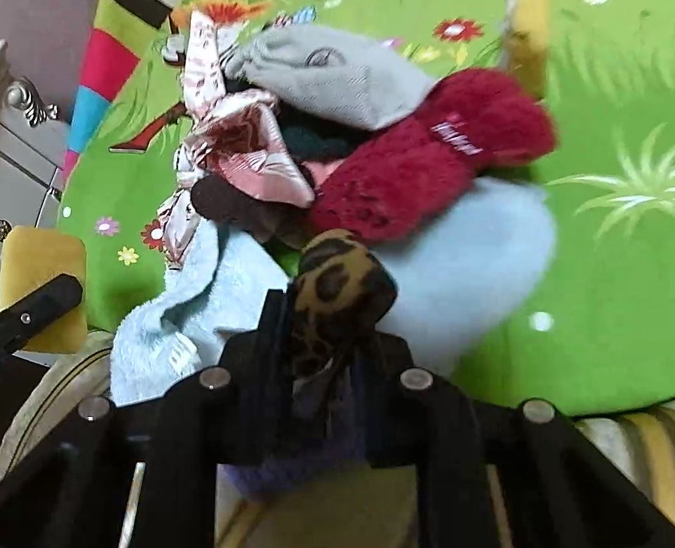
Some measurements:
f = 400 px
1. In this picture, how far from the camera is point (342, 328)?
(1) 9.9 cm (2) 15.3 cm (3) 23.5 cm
1
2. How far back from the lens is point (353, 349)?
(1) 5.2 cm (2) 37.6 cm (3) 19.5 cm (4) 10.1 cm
4
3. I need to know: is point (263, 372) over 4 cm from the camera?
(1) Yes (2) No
1
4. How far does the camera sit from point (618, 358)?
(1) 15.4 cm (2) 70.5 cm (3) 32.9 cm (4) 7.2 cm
1
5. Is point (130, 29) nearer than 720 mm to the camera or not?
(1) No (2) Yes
2
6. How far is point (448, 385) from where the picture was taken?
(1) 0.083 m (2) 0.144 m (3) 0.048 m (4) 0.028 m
1
